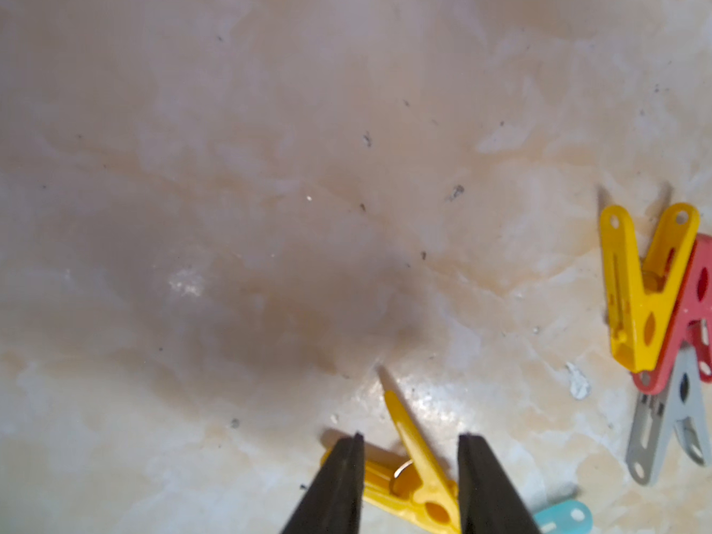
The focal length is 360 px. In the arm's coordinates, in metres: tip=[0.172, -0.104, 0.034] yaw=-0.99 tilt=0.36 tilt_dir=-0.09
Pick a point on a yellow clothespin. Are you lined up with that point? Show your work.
Yellow clothespin: at (415, 483)
Spot straight below the gripper: (389, 397)
Offset right in the picture ≈ 0.007 m
Offset up in the picture ≈ -0.029 m
Picture right, in the arm's axes = (cos(yaw), sin(yaw)) = (cos(-0.99), sin(-0.99)) = (0.549, -0.836)
Picture up, in the arm's axes = (-sin(yaw), cos(yaw)) = (0.836, 0.549)
Move = offset right * picture right + offset up * picture up = 0.007 * (0.549, -0.836) + (-0.029) * (0.836, 0.549) = (-0.020, -0.022) m
New position = tip + move = (0.172, -0.104) + (-0.020, -0.022) = (0.152, -0.126) m
Length of the move = sqrt((-0.020)^2 + (-0.022)^2) = 0.030 m
Lined up (within 0.02 m)? 0.030 >= 0.02, so no
